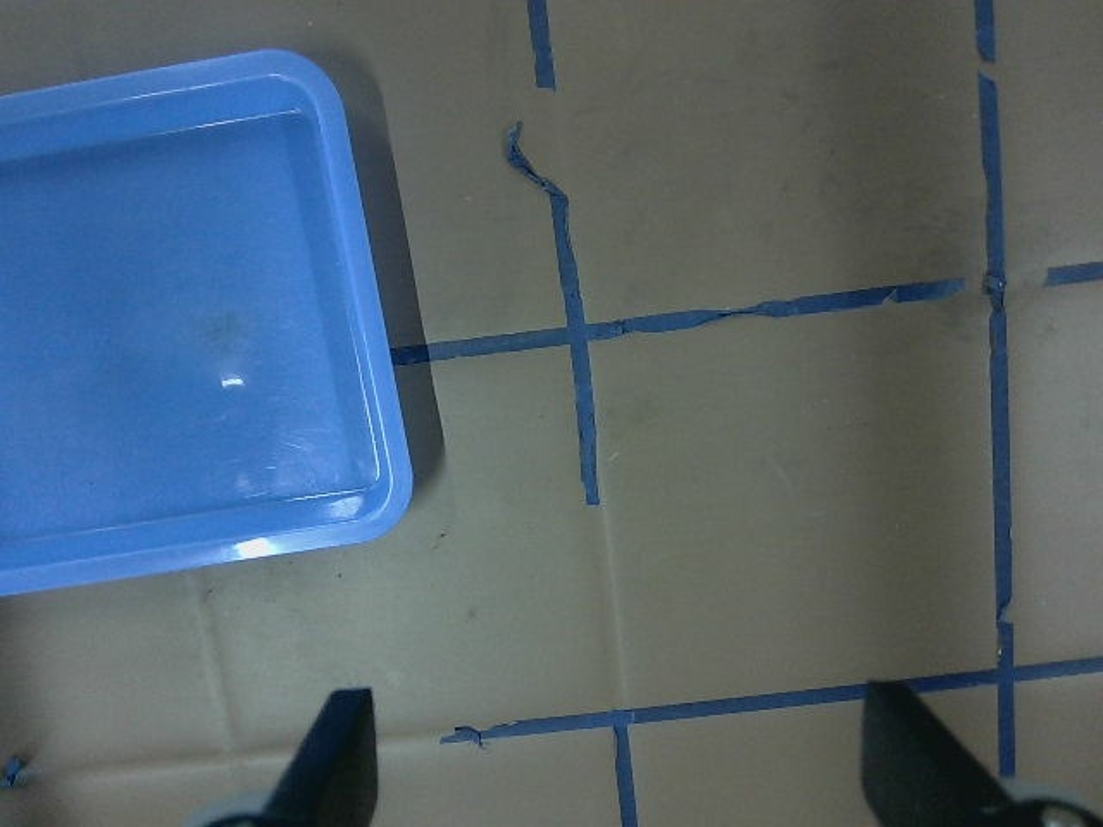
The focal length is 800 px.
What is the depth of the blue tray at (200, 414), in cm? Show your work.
Real size ~ 26.2 cm
Edge pixels: (135, 74), (210, 563)
Size in pixels = sqrt((210 - 135)**2 + (563 - 74)**2) = 495 px
Distance = focal length * real size / size in pixels = 800 * 26.2 / 495 = 42.3 cm
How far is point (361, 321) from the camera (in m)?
0.428
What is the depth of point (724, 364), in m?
0.460
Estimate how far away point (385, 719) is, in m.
0.500
